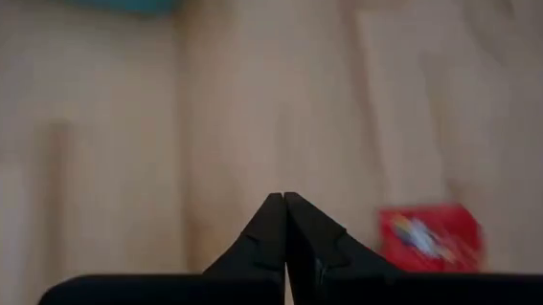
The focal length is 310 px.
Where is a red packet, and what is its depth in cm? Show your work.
Location: (430, 232)
Edges: (381, 238), (481, 238)
Size in the image = 481 - 381 = 100 px
True size ≈ 6.7 cm
Depth = focal length * true size / size in the image = 310 * 6.7 / 100 = 20.8 cm
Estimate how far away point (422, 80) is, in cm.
23.5
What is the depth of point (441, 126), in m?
0.228
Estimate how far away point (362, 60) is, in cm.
23.2
